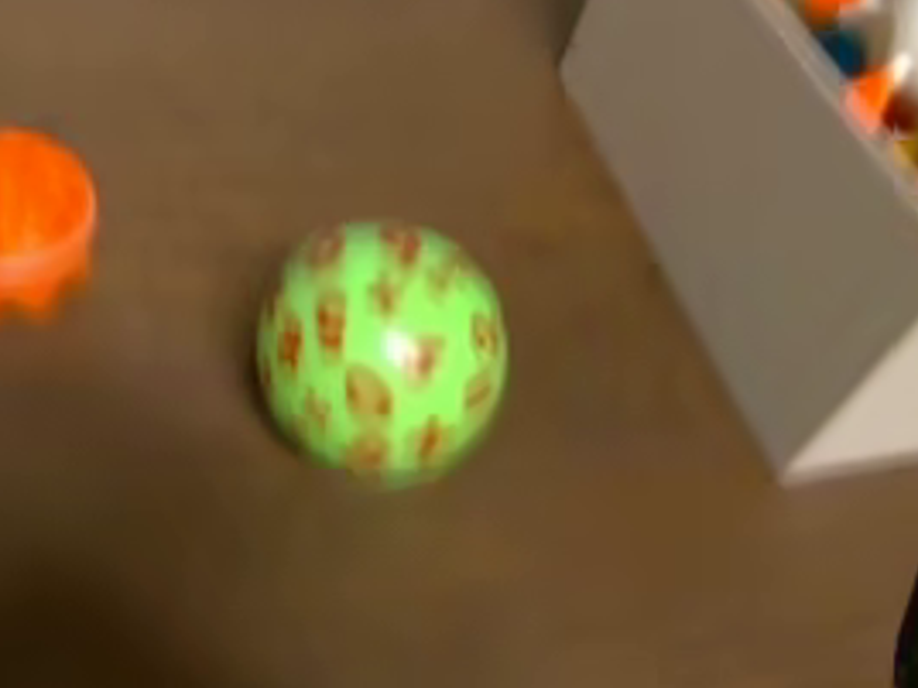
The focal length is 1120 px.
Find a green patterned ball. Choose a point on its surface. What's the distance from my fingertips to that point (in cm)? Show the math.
Where the fingertips would meet: at (343, 604), depth ≈ 9.5 cm
Green patterned ball: at (381, 347), depth ≈ 26.5 cm
Forward = object depth - fingertip depth = 26.5 - 9.5 = 17.0 cm
Right of the fingertips ≈ 0.7 cm
Down from the fingertips ≈ -0.1 cm
Straight-line distance = √(forward² + right² + down²) = √(17.0² + 0.7² + (-0.1)²) = 17.0 cm
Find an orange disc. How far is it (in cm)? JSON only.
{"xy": [1, 210], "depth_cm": 31.7}
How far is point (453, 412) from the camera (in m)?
0.272
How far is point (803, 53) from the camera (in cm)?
30.1
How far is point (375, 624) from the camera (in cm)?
27.9
